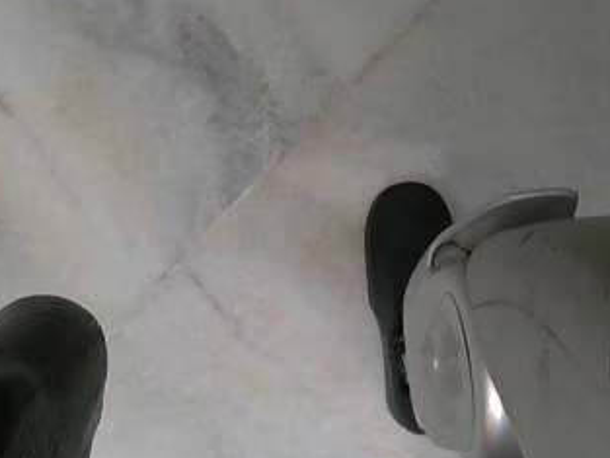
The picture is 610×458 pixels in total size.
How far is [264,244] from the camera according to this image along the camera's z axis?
593mm

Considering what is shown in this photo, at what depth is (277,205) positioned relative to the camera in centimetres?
59.2

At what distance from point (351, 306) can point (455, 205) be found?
0.351 ft

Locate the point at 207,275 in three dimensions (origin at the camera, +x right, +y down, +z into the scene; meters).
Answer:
(-0.073, 0.036, 0.595)

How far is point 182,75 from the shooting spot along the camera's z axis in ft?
1.933

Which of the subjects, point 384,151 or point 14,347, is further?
point 384,151

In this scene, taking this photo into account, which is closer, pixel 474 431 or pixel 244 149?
pixel 474 431

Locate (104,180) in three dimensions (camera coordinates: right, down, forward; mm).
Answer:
(-148, -35, 593)

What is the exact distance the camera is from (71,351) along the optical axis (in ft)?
0.289

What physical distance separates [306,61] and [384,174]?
9.9 centimetres

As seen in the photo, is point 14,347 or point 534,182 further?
point 534,182

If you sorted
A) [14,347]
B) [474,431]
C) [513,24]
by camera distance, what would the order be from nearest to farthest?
1. [14,347]
2. [474,431]
3. [513,24]

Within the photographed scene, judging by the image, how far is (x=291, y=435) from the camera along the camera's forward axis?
0.599 metres

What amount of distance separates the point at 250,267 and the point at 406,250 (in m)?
0.117

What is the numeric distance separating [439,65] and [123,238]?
0.264 metres

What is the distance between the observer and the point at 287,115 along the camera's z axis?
0.589 m

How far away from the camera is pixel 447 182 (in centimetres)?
58.7

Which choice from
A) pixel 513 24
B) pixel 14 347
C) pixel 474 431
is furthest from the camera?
pixel 513 24

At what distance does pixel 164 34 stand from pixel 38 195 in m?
0.152

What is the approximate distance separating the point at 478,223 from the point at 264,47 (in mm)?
309

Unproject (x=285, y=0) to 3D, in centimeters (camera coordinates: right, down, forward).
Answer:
(-1.4, -16.3, 58.5)

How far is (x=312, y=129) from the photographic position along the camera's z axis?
588 mm

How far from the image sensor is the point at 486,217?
321mm
